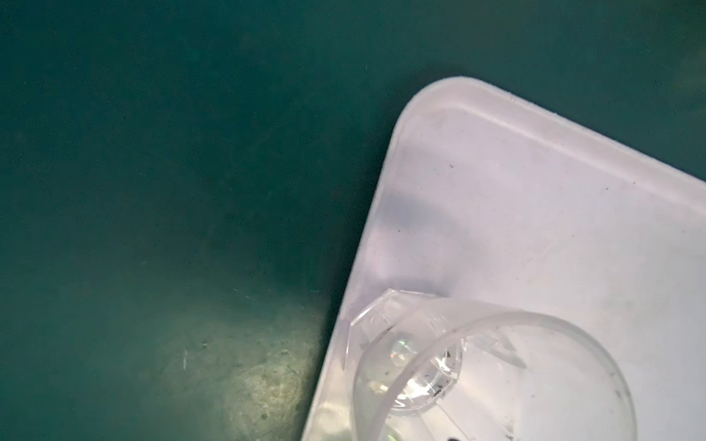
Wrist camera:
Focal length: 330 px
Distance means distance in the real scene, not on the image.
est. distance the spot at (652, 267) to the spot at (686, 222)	31 mm
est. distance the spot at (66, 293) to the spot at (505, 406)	231 mm
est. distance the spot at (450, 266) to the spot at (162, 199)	145 mm
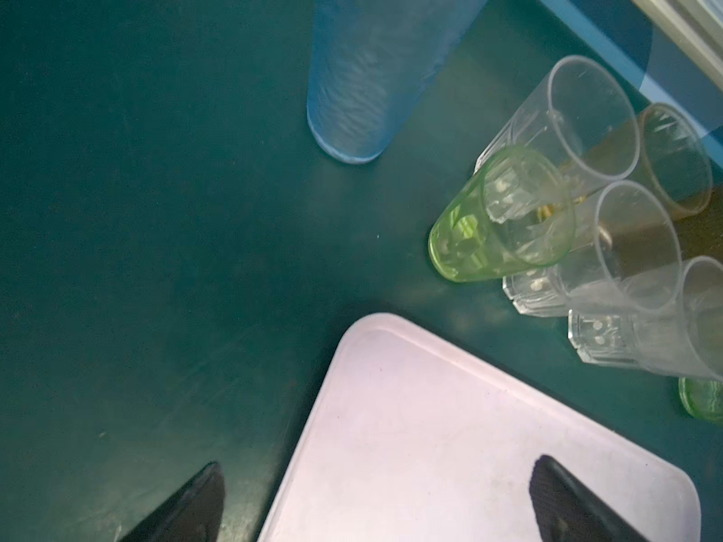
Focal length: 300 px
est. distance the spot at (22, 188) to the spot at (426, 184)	250 mm
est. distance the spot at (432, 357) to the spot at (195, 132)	215 mm
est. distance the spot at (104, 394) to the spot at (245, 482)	87 mm
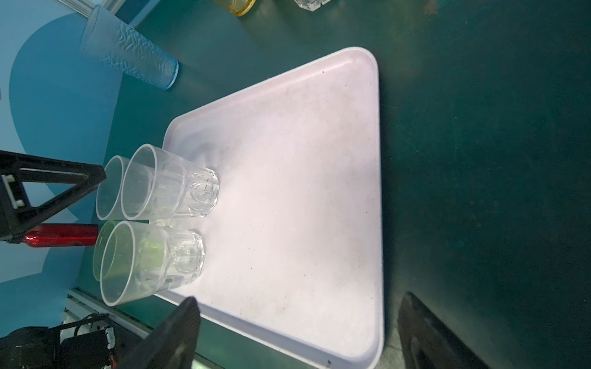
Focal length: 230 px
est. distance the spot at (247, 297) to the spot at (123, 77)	756 mm
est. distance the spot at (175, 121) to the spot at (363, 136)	346 mm
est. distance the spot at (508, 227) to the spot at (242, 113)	295 mm
